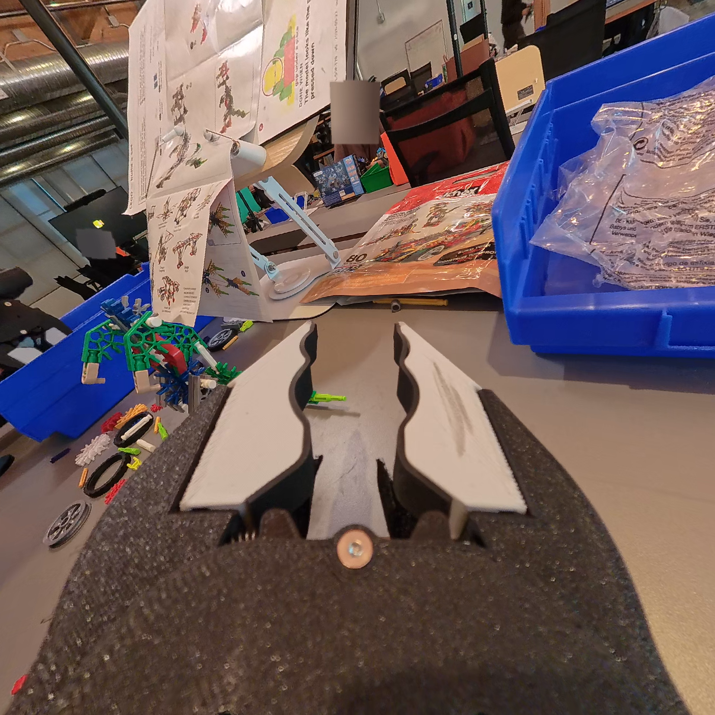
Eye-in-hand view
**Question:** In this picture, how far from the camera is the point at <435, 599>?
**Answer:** 0.046 m

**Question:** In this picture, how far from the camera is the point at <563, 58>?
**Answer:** 1.825 m

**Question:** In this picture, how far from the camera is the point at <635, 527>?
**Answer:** 0.124 m

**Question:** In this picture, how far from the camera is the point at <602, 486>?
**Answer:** 0.138 m

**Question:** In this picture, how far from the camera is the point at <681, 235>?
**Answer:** 0.163 m

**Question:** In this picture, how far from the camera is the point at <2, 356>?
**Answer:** 0.372 m

